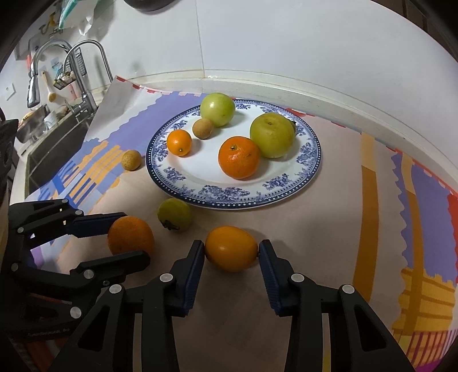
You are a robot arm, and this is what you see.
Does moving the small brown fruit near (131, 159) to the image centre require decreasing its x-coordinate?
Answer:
No.
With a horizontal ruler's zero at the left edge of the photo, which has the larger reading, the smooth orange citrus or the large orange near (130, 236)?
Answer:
The smooth orange citrus.
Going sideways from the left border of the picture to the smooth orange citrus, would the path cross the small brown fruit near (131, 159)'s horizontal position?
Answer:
Yes.
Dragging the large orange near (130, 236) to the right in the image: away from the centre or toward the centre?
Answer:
Toward the centre.
